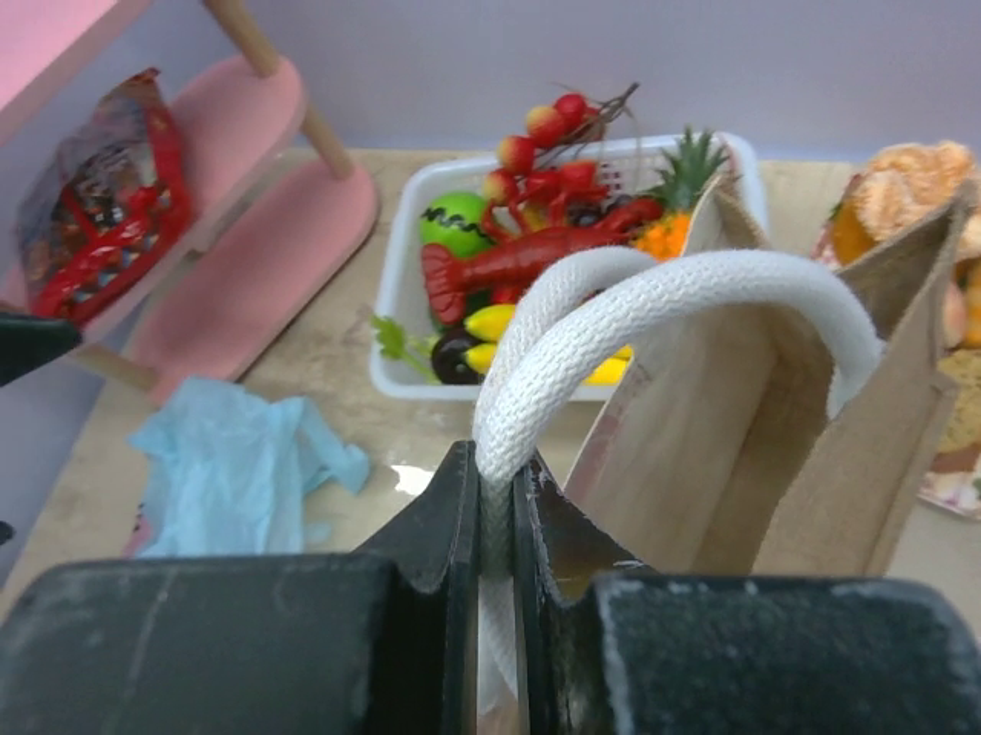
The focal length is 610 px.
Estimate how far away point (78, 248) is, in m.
0.521
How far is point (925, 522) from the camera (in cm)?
48.6
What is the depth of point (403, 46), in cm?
65.4
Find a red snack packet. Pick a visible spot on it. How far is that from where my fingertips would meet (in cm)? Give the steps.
Where the fingertips would meet: at (497, 449), depth ~ 14.9 cm
Red snack packet: at (108, 207), depth ~ 52.1 cm
Forward = object depth - fingertip depth = 52.1 - 14.9 = 37.2 cm
Right of the fingertips ~ -34.3 cm
Down from the fingertips ~ -16.6 cm
Straight-line distance = sqrt(forward**2 + right**2 + down**2) = sqrt(37.2**2 + (-34.3)**2 + (-16.6)**2) = 53.3 cm
